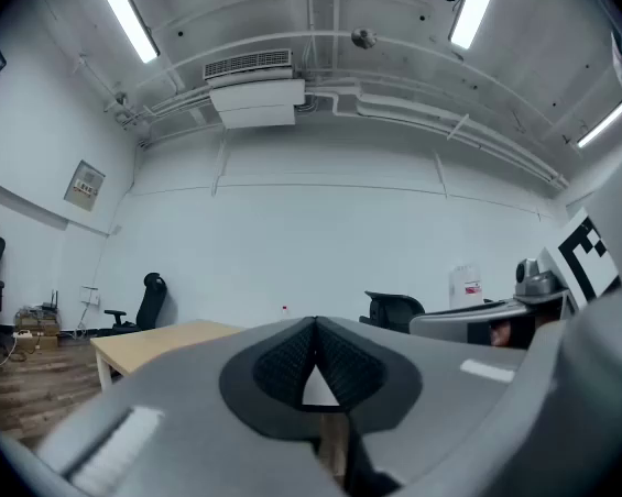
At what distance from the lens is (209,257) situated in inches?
58.37

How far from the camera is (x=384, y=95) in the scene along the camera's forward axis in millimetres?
1178

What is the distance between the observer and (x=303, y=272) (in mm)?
1441

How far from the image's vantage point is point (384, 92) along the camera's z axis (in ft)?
4.556

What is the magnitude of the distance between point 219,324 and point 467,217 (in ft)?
9.479

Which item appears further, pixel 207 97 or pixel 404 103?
pixel 207 97

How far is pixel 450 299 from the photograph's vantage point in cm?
131.1

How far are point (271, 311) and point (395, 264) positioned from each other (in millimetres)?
1192

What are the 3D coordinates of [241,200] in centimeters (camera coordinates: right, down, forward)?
(-71.9, -48.8, 160.4)

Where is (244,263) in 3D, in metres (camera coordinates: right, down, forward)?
(-0.603, 0.140, 1.467)

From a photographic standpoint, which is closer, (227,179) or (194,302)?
(194,302)

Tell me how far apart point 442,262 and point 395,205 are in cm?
76.7

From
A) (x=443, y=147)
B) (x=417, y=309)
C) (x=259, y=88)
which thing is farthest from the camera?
(x=443, y=147)

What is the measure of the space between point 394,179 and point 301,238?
1227 millimetres

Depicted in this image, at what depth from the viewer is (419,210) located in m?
1.546

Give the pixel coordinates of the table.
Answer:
(165, 341)

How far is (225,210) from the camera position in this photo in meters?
1.584

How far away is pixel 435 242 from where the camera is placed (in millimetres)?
1469
